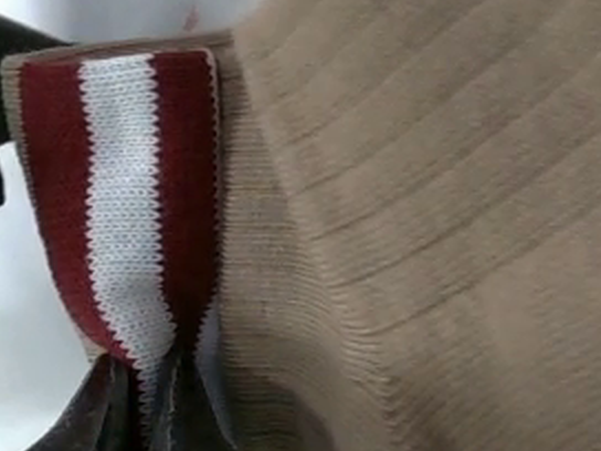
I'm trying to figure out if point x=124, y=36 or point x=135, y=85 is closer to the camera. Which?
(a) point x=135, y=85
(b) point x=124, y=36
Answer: a
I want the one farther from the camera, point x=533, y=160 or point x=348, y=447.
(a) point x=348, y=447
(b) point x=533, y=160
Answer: a
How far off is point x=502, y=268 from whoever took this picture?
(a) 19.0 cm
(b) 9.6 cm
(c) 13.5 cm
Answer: b
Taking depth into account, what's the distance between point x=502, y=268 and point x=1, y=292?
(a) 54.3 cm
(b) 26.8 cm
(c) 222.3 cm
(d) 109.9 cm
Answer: b
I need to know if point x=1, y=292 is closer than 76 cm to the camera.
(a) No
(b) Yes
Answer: b
